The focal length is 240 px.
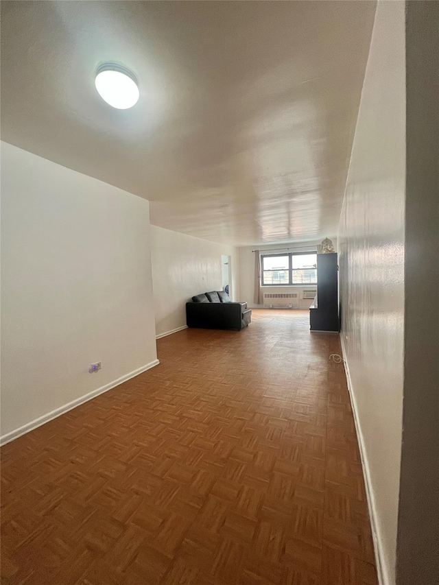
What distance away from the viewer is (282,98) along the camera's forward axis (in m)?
1.45

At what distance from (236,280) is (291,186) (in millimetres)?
6500

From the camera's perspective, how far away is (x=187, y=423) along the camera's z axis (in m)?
2.08

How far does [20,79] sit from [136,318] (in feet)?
7.92

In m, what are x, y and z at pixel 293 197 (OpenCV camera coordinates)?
(1.06, -1.37, 3.44)

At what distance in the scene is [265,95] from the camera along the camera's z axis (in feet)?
4.66

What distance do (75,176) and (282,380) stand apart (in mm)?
3174

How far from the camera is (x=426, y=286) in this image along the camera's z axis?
25.5 inches

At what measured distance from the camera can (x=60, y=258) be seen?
2285mm

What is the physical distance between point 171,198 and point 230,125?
1.78 meters

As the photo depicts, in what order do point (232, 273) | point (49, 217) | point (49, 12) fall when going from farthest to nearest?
point (232, 273), point (49, 217), point (49, 12)

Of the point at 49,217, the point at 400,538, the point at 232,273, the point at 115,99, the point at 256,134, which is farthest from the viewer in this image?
the point at 232,273

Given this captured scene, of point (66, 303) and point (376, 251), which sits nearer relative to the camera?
point (376, 251)

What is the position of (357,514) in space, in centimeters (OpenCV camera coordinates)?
(71, 116, 124)

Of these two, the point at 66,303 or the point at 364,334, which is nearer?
the point at 364,334

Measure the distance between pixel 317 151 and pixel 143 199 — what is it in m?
2.25

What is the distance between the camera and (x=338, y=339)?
4.50 metres

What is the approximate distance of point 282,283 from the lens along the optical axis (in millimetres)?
9016

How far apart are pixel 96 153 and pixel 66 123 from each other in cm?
43

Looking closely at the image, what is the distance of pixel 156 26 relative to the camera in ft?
3.35

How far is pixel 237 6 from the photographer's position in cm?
95

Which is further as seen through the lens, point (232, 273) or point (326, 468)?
point (232, 273)

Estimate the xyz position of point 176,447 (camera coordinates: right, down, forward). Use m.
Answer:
(-0.32, 1.16, 1.78)
